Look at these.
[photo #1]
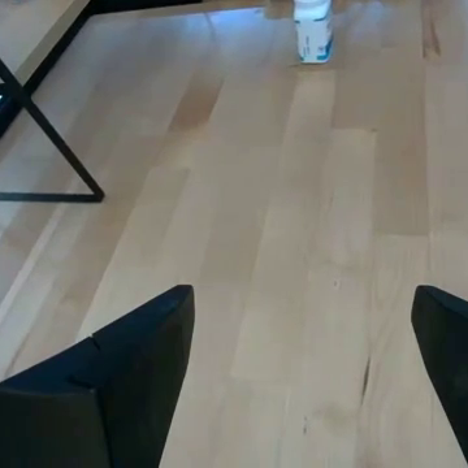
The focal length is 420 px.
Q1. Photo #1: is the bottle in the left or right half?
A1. right

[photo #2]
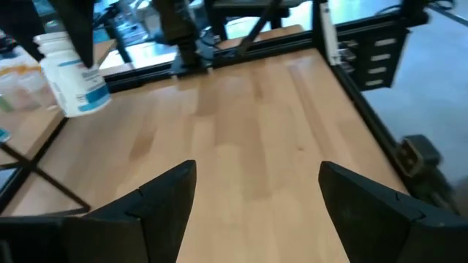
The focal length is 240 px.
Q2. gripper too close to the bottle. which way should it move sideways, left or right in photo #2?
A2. right

